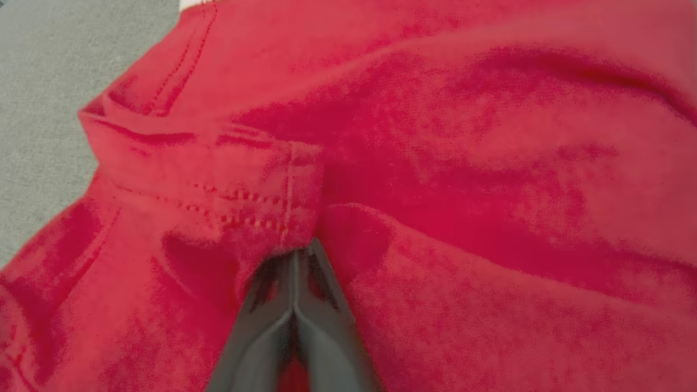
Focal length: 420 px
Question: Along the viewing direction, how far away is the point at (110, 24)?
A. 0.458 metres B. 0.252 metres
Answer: B

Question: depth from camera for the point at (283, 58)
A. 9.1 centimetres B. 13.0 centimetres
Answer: B

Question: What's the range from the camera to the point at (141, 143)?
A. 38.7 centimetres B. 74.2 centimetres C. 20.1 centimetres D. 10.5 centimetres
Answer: D

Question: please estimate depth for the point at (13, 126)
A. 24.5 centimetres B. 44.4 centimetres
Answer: A

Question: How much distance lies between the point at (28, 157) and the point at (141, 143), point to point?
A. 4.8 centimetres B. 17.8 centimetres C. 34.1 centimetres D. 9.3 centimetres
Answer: B

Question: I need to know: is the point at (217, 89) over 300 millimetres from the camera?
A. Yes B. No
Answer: B

